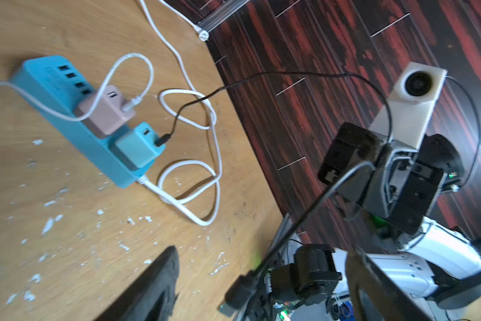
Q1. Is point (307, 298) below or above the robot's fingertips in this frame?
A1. below

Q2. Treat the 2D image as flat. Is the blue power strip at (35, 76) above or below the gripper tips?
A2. above

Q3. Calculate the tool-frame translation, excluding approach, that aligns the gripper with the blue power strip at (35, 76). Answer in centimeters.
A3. left by 22.5cm / up by 4.3cm

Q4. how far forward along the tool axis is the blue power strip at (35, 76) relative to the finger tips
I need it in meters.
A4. 0.153m

